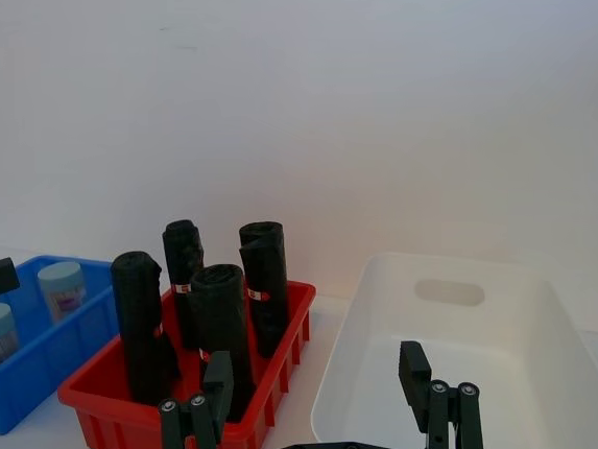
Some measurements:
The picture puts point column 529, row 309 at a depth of 44 centimetres.
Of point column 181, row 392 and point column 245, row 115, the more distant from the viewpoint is point column 245, row 115.
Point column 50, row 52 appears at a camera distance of 61 centimetres.
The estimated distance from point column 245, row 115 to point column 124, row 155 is 22 centimetres.
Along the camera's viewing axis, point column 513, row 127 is 46 centimetres out.
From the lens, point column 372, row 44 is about 48 centimetres away.
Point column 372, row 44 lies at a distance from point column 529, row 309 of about 35 centimetres.
